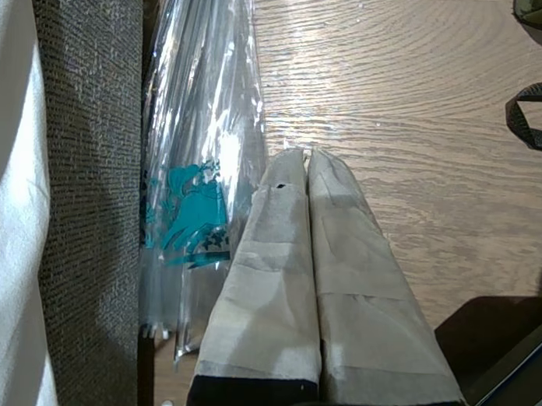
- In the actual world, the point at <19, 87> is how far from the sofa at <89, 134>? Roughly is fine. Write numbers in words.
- Nine centimetres
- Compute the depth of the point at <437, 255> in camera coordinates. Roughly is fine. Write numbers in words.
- Fifty-eight centimetres
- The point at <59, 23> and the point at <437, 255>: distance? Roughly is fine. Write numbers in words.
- Forty-six centimetres
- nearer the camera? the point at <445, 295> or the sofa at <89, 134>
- The sofa at <89, 134>
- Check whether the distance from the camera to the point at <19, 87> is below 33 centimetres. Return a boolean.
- True
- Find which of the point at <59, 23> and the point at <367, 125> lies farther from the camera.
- The point at <367, 125>
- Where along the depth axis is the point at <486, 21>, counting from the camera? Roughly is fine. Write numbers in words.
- Fifty-six centimetres
